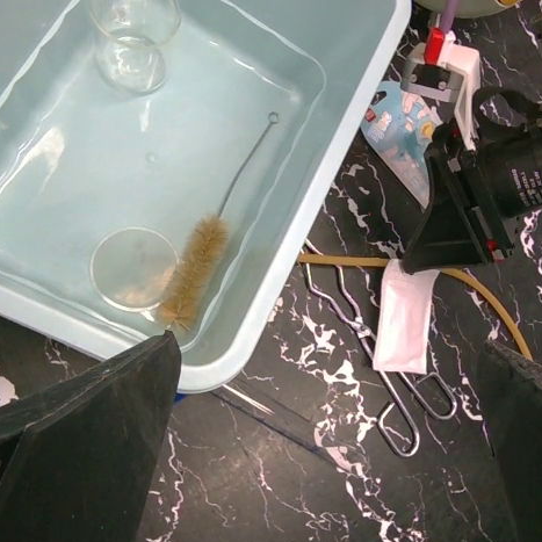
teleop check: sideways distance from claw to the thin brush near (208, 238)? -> Left: 91 millimeters.
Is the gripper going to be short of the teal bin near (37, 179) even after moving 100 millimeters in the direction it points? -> Yes.
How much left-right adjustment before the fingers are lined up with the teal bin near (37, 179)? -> Left: 206 millimeters.
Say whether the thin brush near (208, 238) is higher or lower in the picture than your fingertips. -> Higher.
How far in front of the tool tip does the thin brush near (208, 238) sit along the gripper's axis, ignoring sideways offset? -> 190 millimeters.
